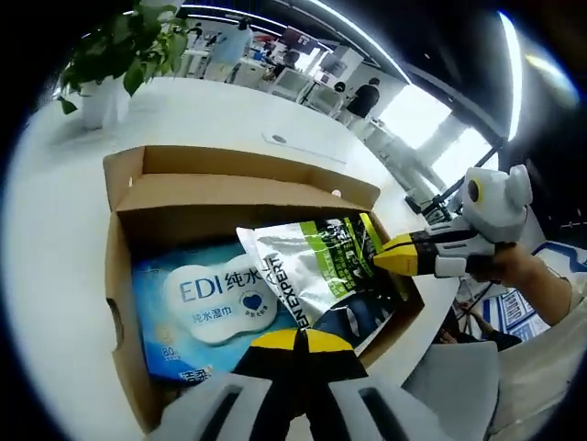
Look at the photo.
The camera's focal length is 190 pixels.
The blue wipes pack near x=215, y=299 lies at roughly 14.1 cm from the camera.
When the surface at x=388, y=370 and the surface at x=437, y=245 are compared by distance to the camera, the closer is the surface at x=437, y=245.
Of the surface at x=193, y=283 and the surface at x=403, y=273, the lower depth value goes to the surface at x=193, y=283.
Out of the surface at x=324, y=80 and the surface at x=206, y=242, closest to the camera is the surface at x=206, y=242.
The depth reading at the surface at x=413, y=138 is 352.8 cm.
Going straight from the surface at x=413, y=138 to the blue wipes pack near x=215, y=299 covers 493.9 cm.
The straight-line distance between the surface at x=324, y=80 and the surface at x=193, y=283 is 388.5 cm.
